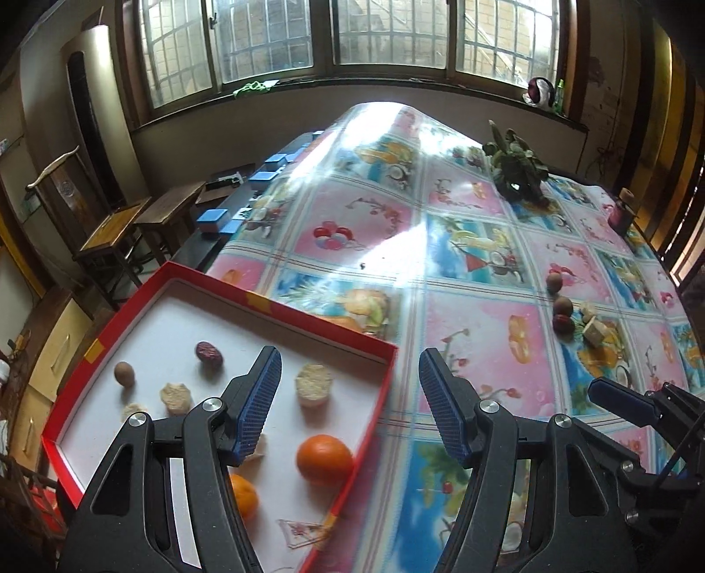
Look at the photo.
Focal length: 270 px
1. between the red tray at (308,321) and point (312,77) which is further from camera
Point (312,77)
2. distance from camera to point (438,62)? A rough figure will do.
98 cm
3. Please compare point (448,209) and point (439,333) and say which is nearer to the camera.
Point (439,333)
4. what depth is the brown longan at (124,374) at
A rough figure will do.
17 cm
5. Determine whether point (152,155) is positioned farther from the camera than the red date at (208,352). (Y/N)
Y
